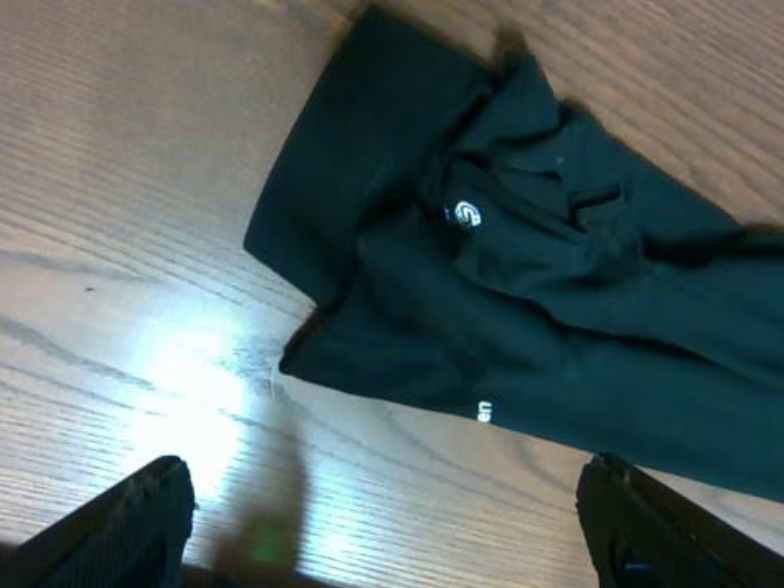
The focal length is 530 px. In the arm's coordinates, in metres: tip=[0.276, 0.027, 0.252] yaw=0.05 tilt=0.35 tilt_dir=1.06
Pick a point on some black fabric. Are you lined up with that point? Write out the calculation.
Black fabric: pixel (672, 340)
Spot straight below the gripper: (310, 280)
Error right in the image ≈ 0.267 m
Error up in the image ≈ -0.047 m
Image right, in the arm's axes = (cos(yaw), sin(yaw)) = (cos(0.05), sin(0.05)) = (0.999, 0.050)
Image up, in the arm's axes = (-sin(yaw), cos(yaw)) = (-0.050, 0.999)
Move = error right × image right + error up × image up = 0.267 × (0.999, 0.050) + (-0.047) × (-0.050, 0.999) = (0.269, -0.034) m
Target = tip + move = (0.276, 0.027) + (0.269, -0.034) = (0.545, -0.007) m
Distance to move = √(0.269² + (-0.034)²) = 0.271 m
Lined up (within 0.02 m)? 0.271 ≥ 0.02, so no
